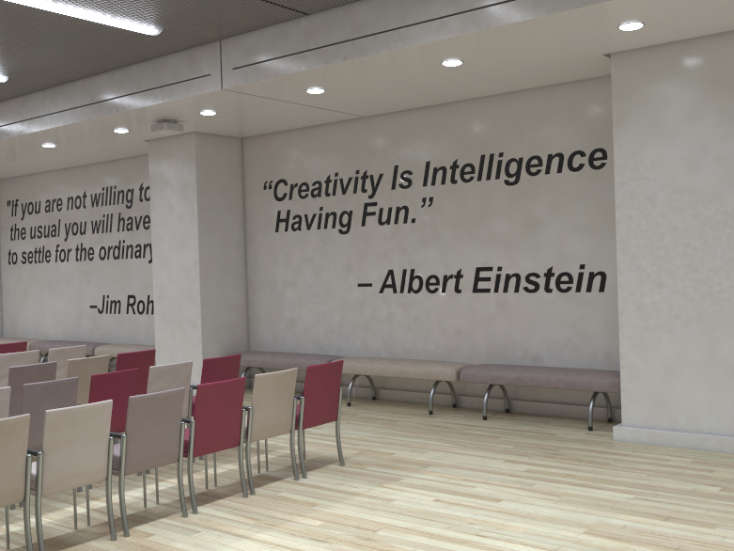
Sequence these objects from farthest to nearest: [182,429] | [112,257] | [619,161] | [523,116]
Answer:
1. [112,257]
2. [523,116]
3. [619,161]
4. [182,429]

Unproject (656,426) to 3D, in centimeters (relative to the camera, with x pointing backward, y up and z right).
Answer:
(-737, -134, 257)

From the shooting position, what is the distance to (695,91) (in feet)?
23.2

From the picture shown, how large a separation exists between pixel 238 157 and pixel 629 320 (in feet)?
20.5

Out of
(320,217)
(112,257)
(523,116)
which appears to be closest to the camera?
(523,116)

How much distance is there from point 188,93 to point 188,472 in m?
4.52

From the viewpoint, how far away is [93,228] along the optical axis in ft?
46.1

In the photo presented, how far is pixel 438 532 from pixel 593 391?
3966mm

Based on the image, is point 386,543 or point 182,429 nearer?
point 386,543

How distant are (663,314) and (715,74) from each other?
2.08m

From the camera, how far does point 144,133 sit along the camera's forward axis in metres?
11.0

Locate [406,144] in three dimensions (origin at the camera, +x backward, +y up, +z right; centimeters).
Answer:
(-1000, 158, 47)

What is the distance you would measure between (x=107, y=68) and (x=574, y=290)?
5.77 metres

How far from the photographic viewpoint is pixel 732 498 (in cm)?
565

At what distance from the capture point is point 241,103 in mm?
9265

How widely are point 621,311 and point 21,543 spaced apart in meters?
5.20

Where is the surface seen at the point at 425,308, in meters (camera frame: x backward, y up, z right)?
(-9.90, -0.40, 0.69)

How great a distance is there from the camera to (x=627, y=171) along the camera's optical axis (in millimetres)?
7461

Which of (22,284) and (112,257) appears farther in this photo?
(22,284)

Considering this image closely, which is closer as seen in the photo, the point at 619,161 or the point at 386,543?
the point at 386,543

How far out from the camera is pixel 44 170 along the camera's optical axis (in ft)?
48.1

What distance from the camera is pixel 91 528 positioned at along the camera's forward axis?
5490mm

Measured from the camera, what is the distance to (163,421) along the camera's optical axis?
5.50 m
